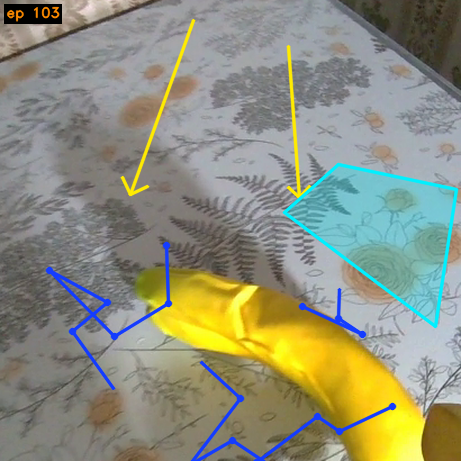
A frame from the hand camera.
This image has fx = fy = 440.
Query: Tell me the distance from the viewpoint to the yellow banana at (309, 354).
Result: Approximately 17.6 cm.
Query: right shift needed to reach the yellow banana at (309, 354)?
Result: Yes
